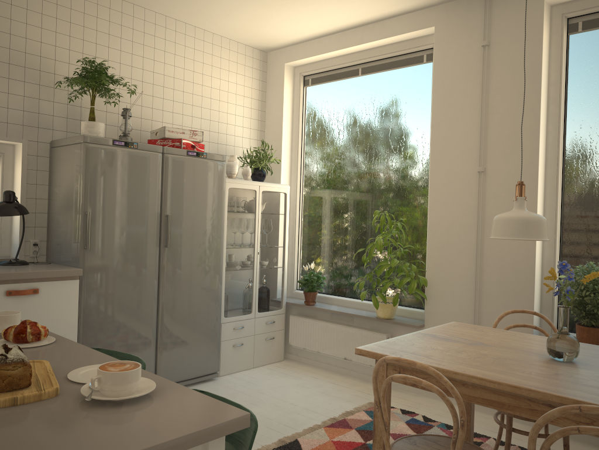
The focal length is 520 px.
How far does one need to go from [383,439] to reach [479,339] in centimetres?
66

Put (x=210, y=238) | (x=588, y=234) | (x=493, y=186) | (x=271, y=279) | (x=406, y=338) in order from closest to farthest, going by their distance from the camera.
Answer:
(x=406, y=338) → (x=588, y=234) → (x=493, y=186) → (x=210, y=238) → (x=271, y=279)

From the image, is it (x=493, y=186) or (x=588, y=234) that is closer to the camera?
(x=588, y=234)

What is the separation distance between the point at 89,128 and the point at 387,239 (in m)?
2.25

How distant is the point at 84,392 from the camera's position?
1.12 meters

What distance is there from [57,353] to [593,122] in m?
3.29

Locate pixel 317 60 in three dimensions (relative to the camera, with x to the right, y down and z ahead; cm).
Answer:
(16, -148, 477)

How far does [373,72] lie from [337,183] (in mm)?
996

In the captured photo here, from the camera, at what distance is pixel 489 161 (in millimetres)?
3565

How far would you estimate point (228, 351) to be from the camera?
4203 mm

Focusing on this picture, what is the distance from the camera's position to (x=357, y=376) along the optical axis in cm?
427

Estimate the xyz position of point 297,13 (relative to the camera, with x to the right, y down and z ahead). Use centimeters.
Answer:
(-2, -163, 408)

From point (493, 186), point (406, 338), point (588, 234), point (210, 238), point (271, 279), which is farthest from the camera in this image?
point (271, 279)

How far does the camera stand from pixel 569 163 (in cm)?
339

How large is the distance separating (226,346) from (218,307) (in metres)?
0.37

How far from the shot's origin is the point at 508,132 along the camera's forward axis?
3.48 metres

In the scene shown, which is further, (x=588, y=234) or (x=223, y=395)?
(x=223, y=395)

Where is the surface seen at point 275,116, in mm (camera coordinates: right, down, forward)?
(-227, -1004, 4977)

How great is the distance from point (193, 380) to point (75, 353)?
8.31 ft

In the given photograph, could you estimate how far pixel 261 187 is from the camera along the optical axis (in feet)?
14.5

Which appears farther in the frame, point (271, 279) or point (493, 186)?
point (271, 279)

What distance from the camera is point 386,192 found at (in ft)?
14.2

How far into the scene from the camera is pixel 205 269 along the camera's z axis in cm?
394
